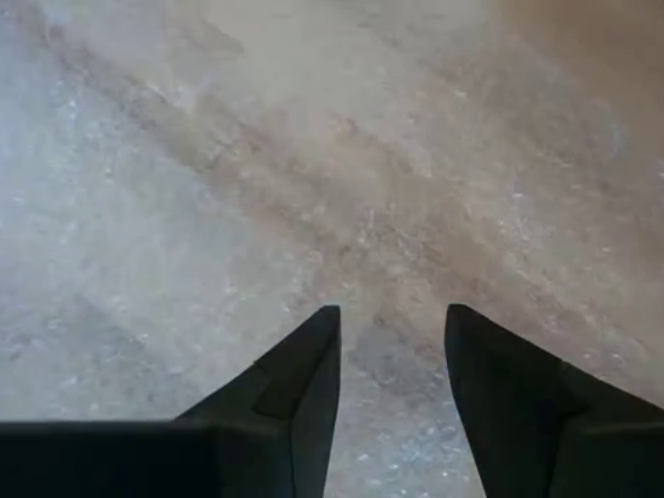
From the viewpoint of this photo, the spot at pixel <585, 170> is 7.4 inches away.
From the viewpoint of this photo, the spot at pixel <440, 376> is 6.7 inches away.
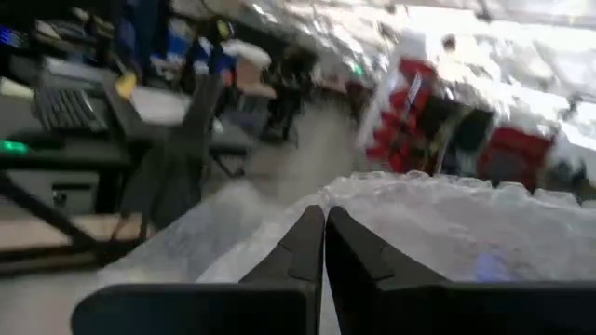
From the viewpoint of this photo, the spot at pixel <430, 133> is 130.4 inches away.
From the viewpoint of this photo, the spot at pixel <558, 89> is 128.1 inches away.
